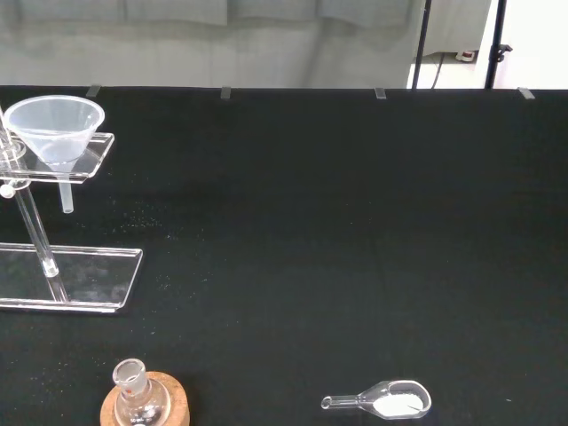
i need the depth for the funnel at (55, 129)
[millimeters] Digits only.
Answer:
549
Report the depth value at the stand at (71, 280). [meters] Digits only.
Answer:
0.659
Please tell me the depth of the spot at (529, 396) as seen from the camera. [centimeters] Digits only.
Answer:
55.9
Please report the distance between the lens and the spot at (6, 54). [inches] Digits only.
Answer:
52.9
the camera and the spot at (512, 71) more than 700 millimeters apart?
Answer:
Yes
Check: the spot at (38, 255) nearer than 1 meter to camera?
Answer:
Yes
